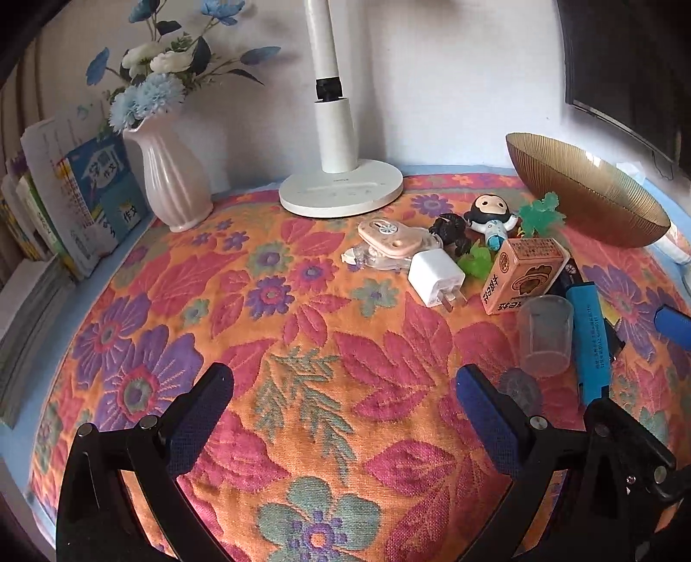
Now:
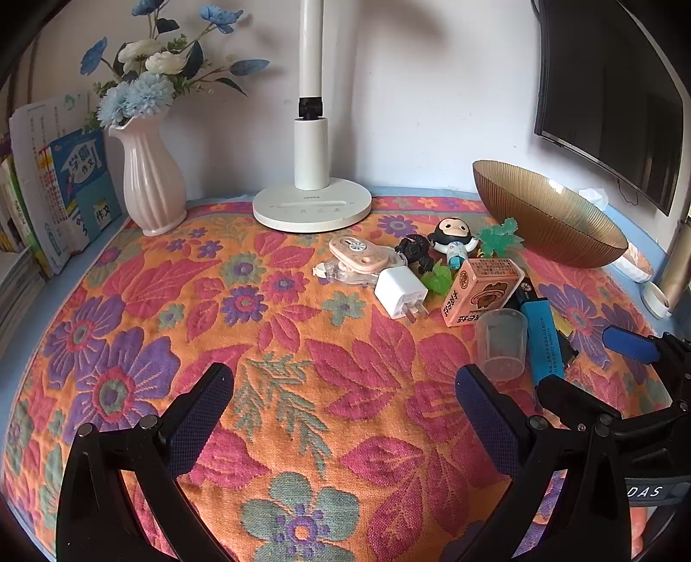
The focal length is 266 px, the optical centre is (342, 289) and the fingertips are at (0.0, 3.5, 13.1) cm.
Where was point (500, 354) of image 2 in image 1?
[543, 347]
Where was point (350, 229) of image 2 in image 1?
[382, 211]
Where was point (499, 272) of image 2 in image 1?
[542, 253]
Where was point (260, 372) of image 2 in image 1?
[284, 368]
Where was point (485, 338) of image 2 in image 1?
[528, 328]
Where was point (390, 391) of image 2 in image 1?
[423, 389]
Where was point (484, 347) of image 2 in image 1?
[527, 339]
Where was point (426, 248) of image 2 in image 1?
[462, 228]
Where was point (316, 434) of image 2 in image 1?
[341, 436]
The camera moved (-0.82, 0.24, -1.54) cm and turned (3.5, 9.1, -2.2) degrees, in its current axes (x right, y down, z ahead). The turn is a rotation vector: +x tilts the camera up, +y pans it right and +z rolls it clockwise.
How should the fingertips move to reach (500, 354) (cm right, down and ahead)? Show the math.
In image 1: (543, 347)
Lens distortion: too large to triangulate
Depth by eye ≈ 14.0 cm
Right of the camera ≈ 9.8 cm
Down from the camera ≈ 4.0 cm
Offset = (right, down, depth) - fingertips = (9.8, 4.0, 14.0) - (0.0, 3.5, 13.1) = (9.8, 0.5, 0.9) cm
Would the fingertips close on that exact spot? no
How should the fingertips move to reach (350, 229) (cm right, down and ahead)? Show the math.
In image 1: (382, 211)
Lens distortion: small
Corrected for the turn = (382, 211) rotated by (-3.5, -9.1, 2.2) degrees = (342, 230)
Parallax in x = 342 - 350 = -8 px, too small to triangulate
Depth by eye ≈ 29.5 cm
Right of the camera = (x - centre x) * depth / focal length = (350 - 342) * 29.5 / 266 = 0.9 cm
Down from the camera = (y - centre y) * depth / focal length = (229 - 289) * 29.5 / 266 = -6.7 cm
Offset = (right, down, depth) - fingertips = (0.9, -6.7, 29.5) - (0.0, 3.5, 13.1) = (0.9, -10.2, 16.4) cm
Would the fingertips close on that exact spot? no
